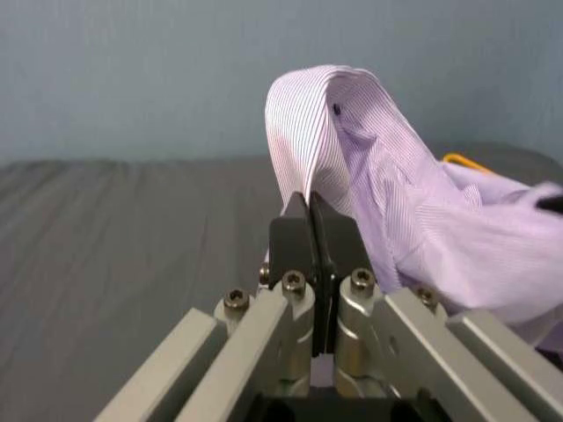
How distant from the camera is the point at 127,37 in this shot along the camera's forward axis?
54.1 centimetres

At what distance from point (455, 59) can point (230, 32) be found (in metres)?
0.46

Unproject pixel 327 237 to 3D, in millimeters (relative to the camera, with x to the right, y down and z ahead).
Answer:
(19, 8, 115)

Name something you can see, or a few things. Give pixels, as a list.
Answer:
- lilac striped cotton shirt [396,193]

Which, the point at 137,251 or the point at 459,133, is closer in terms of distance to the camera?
the point at 137,251

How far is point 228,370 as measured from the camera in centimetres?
6.2

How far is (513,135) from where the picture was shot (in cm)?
68.2

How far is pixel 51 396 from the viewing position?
0.32 m

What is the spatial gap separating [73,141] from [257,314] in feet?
2.43

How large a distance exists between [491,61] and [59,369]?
2.755 feet

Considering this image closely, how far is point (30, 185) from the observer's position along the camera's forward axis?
1.919ft

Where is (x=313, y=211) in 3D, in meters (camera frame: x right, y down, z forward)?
(0.016, 0.000, 0.135)

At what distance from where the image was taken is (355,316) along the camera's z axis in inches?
3.60

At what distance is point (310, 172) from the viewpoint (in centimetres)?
14.7

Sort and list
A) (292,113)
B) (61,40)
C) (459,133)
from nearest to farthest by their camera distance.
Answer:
(292,113) < (61,40) < (459,133)

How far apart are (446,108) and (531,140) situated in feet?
0.75

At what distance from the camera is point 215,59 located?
57.0 cm

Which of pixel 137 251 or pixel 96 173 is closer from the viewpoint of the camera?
pixel 137 251
